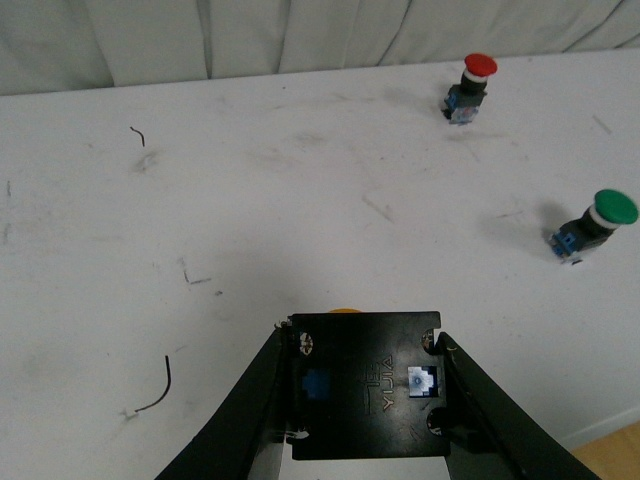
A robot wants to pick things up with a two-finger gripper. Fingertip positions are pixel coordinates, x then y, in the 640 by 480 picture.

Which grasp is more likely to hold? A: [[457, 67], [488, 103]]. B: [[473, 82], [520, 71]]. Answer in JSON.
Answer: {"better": "A", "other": "finger_hits_object"}

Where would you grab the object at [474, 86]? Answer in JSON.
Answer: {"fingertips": [[446, 89], [495, 82]]}

